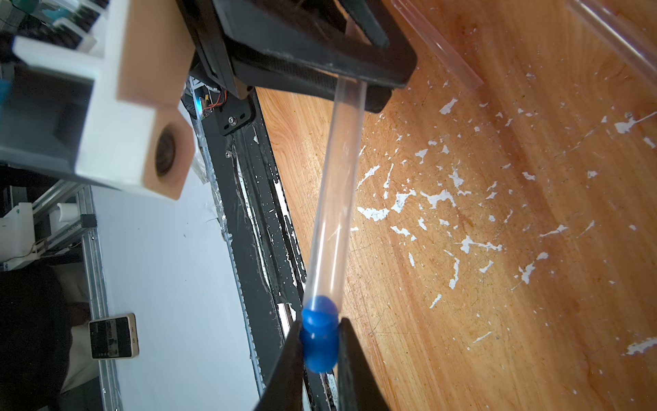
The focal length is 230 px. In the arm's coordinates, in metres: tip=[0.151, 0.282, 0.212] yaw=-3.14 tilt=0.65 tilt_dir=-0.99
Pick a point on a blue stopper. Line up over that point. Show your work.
Blue stopper: at (320, 334)
Where the gripper would land: (322, 331)
Error right in the picture ≈ 0.005 m
Error up in the picture ≈ 0.005 m
Picture right, in the arm's axes = (cos(yaw), sin(yaw)) = (cos(-3.14), sin(-3.14)) = (-1.000, -0.002)
Picture up, in the arm's axes = (-sin(yaw), cos(yaw)) = (0.002, -1.000)
Move = error right × picture right + error up × picture up = 0.005 × (-1.000, -0.002) + 0.005 × (0.002, -1.000) = (-0.005, -0.005) m
New position = tip + move = (0.151, 0.282) + (-0.005, -0.005) = (0.146, 0.277) m
Length of the move = √((-0.005)² + (-0.005)²) = 0.007 m
Lined up before the move (within 0.02 m)? 0.007 < 0.02, so yes
